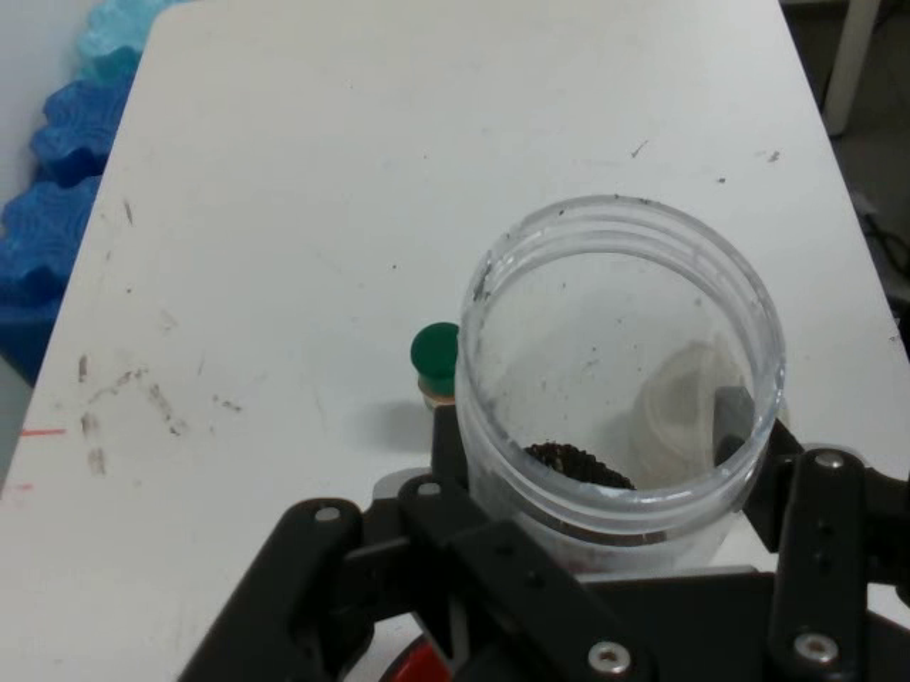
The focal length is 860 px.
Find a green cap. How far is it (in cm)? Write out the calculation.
Location: (434, 347)
Endpoints: (432, 392), (435, 322)
Apparent size = sqrt((435 - 432)**2 + (392 - 322)**2) = 70 px
Actual size ~ 3.9 cm
Distance from the camera = focal length * actual size / apparent size = 860 * 3.9 / 70 = 47.9 cm
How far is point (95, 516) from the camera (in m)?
0.552
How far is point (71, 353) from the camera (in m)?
0.629
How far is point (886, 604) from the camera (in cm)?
46.8
